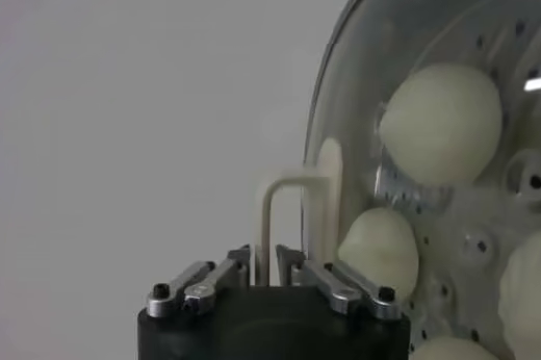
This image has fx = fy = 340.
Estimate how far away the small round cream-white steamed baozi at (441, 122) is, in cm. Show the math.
True span ≈ 6.9 cm
Opposite edges: (426, 184), (456, 64)
Span in pixels = √((456 - 426)² + (184 - 64)²) = 124 px
Distance = focal length × true span / span in pixels = 340 × 6.9 / 124 = 18.9 cm
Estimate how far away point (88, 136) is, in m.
0.467
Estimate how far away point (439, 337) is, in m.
0.221
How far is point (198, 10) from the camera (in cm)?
47.3
